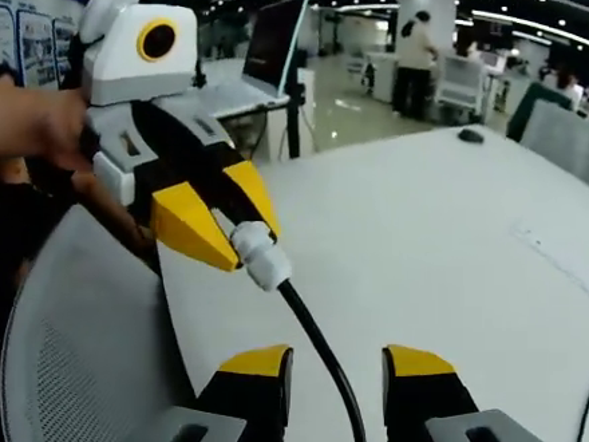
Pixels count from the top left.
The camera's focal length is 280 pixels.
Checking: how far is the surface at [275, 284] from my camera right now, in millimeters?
113
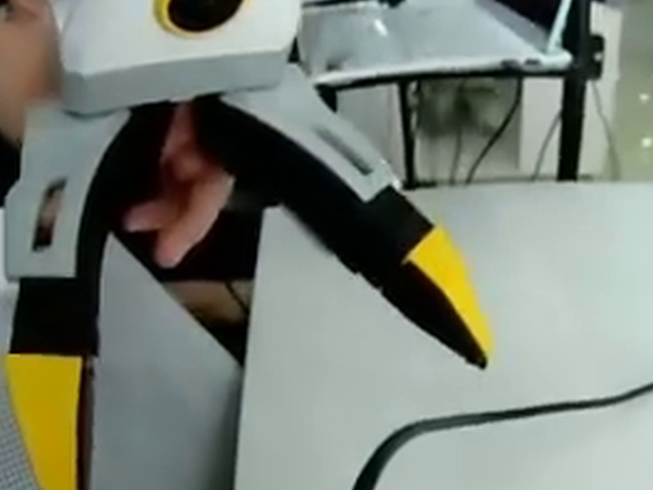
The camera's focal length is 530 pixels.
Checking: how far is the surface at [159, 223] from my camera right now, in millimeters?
205
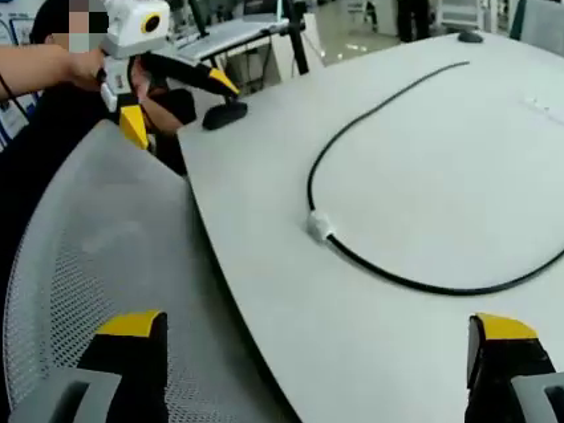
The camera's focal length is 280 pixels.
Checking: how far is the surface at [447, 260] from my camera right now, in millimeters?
223
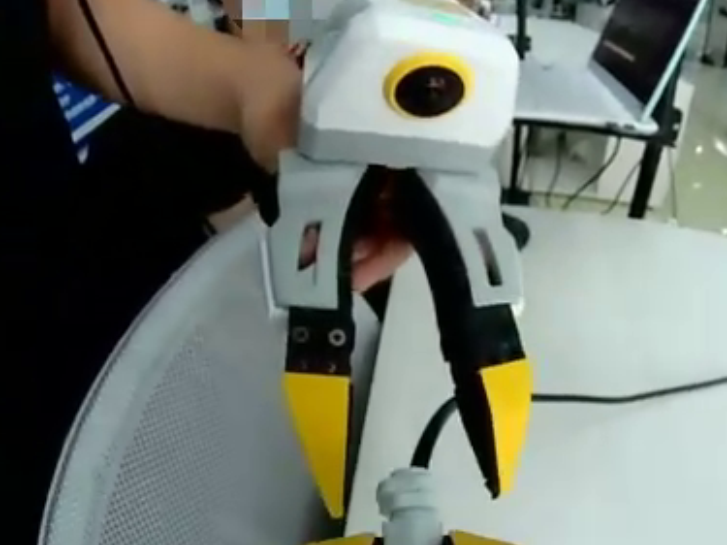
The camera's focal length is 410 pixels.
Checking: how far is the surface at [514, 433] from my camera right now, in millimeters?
127
